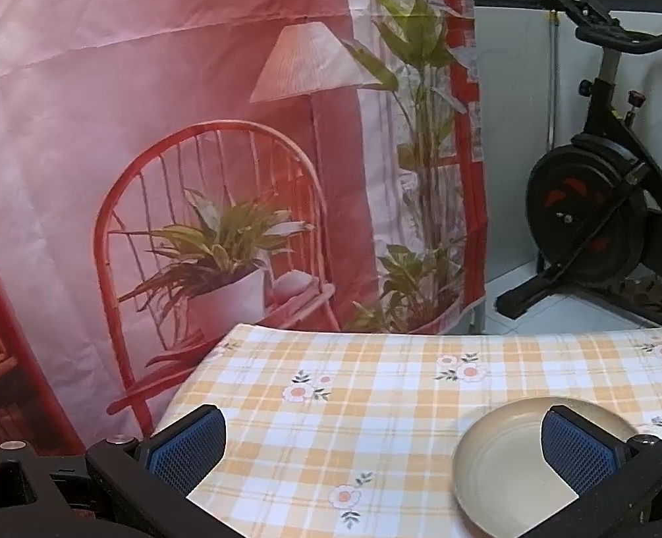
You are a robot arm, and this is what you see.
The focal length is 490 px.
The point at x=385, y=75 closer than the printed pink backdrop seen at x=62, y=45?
Nope

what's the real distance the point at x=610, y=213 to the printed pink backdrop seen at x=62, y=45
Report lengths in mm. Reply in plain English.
A string stretched from the point at x=610, y=213 to the printed pink backdrop seen at x=62, y=45 would measure 1410 millimetres.

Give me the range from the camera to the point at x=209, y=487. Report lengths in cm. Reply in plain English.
The depth of the point at x=209, y=487 is 46.6 centimetres.

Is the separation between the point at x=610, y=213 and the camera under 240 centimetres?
Yep

